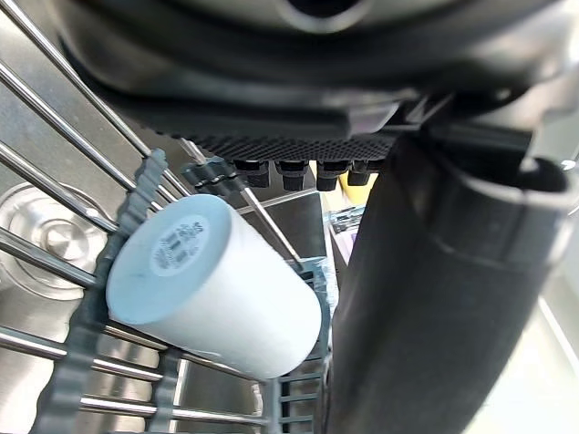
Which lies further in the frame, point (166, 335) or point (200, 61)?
point (166, 335)

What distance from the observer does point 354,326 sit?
0.212 ft

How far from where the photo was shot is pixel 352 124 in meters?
0.053

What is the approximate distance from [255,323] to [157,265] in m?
0.054

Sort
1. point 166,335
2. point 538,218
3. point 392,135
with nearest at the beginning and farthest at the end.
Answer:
1. point 538,218
2. point 392,135
3. point 166,335

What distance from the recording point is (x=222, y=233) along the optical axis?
122 mm

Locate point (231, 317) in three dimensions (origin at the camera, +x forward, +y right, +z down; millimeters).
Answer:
(126, -27, 47)

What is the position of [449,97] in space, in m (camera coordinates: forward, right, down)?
(0.046, 0.027, -0.020)

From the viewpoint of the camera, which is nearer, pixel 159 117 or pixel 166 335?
pixel 159 117

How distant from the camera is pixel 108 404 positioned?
124 millimetres

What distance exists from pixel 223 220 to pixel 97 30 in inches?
3.45

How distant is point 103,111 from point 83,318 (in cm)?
16.8

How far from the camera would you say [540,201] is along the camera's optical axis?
39mm

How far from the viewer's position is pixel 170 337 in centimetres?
11.9

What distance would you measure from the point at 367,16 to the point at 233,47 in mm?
20

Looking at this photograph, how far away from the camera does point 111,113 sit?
0.208m

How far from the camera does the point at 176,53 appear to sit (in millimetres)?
45

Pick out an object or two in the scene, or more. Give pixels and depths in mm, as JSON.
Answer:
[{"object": "cup", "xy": [212, 294], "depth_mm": 114}]
